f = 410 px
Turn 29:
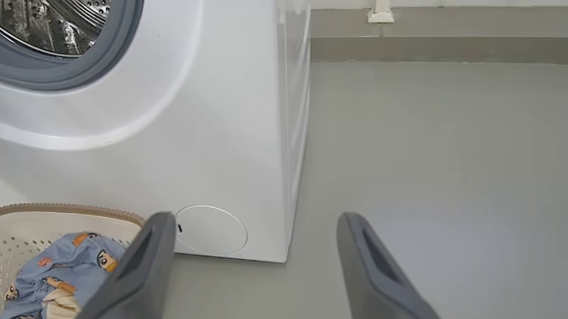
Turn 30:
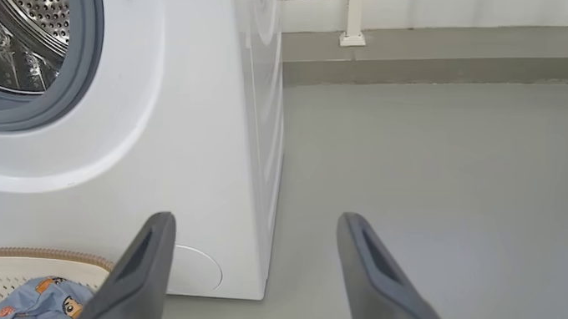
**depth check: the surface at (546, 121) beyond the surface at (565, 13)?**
no

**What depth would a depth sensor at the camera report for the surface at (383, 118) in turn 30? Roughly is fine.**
Maybe 0.97m.

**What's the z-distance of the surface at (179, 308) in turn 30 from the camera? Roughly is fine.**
I'd estimate 0.56m.

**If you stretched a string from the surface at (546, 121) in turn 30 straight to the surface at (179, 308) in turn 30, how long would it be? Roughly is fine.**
approx 0.83m

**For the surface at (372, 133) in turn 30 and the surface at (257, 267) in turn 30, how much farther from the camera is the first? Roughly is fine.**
Close to 0.42m.

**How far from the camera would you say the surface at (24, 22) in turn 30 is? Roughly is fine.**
The surface at (24, 22) in turn 30 sits about 0.57m away.

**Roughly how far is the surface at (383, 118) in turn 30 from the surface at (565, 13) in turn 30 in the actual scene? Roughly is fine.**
Roughly 0.67m in a straight line.

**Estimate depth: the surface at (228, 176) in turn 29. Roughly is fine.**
I'd estimate 0.48m.

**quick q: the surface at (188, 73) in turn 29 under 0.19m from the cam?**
no

